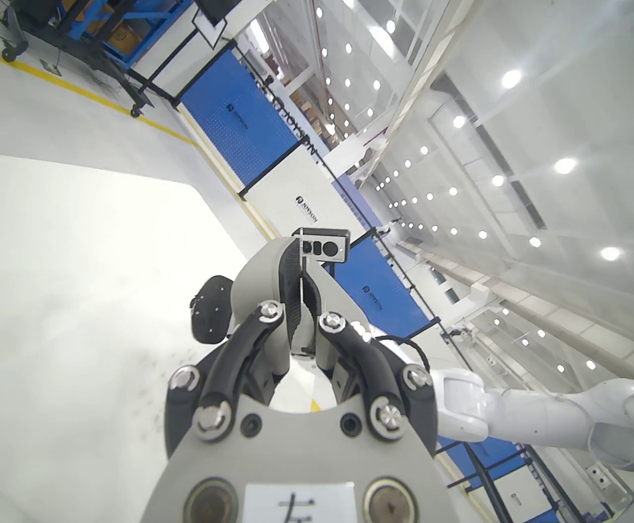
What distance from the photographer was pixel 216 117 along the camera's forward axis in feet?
9.797

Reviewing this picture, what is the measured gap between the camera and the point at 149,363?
0.262 metres

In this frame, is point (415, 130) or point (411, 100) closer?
point (411, 100)

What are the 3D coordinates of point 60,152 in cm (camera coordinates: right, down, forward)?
(-125.8, -55.4, 109.8)

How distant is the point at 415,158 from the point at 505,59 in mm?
2924

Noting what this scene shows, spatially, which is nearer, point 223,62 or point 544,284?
point 223,62

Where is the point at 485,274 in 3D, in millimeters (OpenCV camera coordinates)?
(5113, 378, 6639)

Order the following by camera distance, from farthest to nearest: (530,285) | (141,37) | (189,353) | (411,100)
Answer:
(530,285) > (411,100) > (141,37) > (189,353)

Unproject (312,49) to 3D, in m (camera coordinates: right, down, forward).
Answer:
(0.128, -5.754, 6.149)

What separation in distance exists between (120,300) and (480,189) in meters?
6.905

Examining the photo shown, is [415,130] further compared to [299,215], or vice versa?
[415,130]

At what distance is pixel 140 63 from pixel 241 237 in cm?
210.3

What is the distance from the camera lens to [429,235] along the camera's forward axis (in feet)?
23.830

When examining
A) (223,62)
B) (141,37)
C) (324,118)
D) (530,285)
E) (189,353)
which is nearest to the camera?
(189,353)

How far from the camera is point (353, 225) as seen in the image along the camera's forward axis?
3.080 metres

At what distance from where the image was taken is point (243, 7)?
2310mm

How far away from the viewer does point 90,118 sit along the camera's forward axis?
1.431m

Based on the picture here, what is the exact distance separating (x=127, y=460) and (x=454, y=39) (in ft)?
19.483

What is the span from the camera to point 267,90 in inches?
113.79

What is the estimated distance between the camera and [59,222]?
25.7cm

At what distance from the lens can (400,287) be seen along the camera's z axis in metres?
3.129

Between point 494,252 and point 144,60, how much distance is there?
813.0 centimetres

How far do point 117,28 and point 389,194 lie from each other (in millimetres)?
6672
